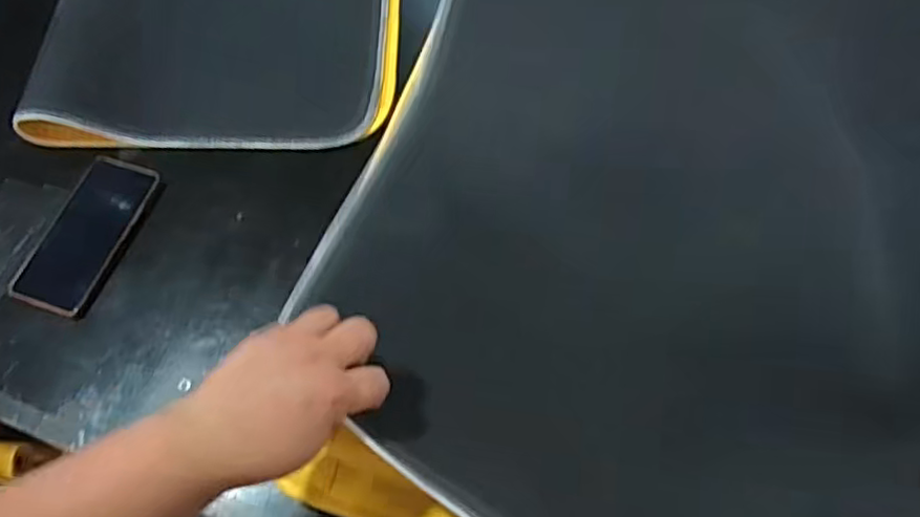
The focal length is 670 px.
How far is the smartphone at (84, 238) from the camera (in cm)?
65.4
